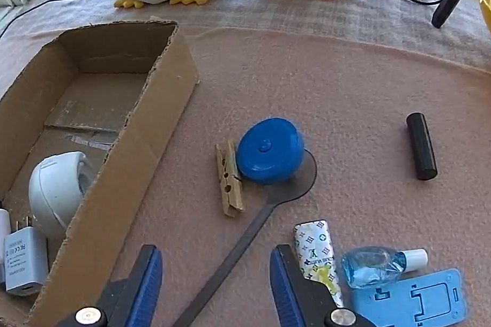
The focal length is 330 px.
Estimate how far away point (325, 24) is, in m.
0.318
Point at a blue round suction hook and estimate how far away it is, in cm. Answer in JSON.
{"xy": [271, 147], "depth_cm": 22.6}
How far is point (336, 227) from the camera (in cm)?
20.7
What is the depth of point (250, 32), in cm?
32.9
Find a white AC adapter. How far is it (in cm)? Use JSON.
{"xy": [27, 268], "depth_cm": 20.7}
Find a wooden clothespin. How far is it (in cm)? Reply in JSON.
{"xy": [227, 160], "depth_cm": 23.8}
